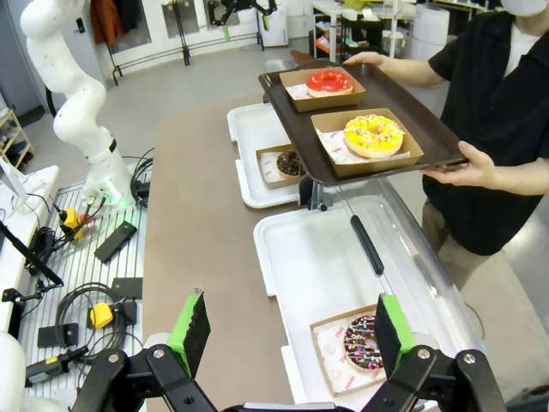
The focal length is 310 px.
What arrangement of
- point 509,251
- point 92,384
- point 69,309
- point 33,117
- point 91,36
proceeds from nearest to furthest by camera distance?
point 92,384, point 69,309, point 509,251, point 91,36, point 33,117

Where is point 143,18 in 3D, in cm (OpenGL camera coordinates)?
(-174.0, 257.5, -331.6)

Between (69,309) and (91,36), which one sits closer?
(69,309)

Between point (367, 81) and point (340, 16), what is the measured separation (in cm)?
241.2

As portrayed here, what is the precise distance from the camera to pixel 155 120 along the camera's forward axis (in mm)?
2770

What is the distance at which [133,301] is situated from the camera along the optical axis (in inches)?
28.27

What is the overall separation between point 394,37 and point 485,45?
2.590 meters

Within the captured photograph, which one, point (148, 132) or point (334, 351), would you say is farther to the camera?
point (148, 132)

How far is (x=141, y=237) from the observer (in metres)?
0.880

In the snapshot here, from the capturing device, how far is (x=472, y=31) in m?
0.484

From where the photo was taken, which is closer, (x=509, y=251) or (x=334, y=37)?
(x=509, y=251)

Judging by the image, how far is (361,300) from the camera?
1.753 ft

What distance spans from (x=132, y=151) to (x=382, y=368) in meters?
2.578

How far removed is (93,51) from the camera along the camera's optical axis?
118.87 inches

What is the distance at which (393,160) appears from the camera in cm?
42.7

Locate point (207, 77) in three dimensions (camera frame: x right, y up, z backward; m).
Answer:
(-0.782, 1.558, -3.316)

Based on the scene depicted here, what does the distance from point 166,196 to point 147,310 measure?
31.4 centimetres

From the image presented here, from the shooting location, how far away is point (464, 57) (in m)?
0.516

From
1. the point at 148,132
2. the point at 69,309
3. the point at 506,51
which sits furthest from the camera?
the point at 148,132

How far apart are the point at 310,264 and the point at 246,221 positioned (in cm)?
18.3

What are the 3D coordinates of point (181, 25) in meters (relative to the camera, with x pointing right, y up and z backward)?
(-1.248, 2.500, -3.515)

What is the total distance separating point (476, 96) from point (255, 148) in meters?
0.577

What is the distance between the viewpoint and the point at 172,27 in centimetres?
353.9
